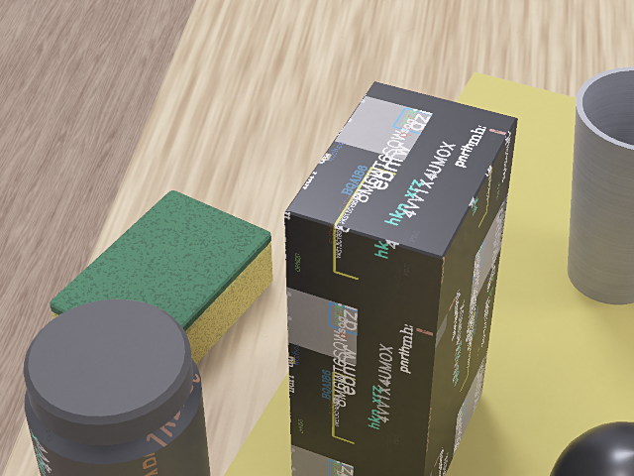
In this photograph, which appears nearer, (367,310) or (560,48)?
(367,310)

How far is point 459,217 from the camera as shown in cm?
46.4

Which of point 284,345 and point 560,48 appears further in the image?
point 560,48

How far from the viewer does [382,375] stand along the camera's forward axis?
0.504 m

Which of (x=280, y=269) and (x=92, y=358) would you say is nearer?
(x=92, y=358)

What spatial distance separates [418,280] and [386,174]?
0.046 m

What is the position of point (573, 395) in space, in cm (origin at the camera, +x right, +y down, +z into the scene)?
(12.5, 7.6, 62.2)

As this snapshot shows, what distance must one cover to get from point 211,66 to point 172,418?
1.370ft

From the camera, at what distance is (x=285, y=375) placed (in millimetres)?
633

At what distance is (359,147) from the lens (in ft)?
1.619

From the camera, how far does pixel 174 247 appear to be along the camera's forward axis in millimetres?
648

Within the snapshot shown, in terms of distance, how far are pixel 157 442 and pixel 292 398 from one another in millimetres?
109

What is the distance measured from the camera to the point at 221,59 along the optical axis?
829mm

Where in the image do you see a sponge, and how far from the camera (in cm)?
[181,268], 63.7 cm

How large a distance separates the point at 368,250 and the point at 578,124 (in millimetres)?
191

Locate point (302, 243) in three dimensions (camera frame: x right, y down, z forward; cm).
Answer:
(-0.5, 0.2, 47.4)

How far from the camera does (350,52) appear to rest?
2.738 ft

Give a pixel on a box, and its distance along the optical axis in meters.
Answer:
[394, 285], 0.468 meters

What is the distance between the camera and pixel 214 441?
603mm
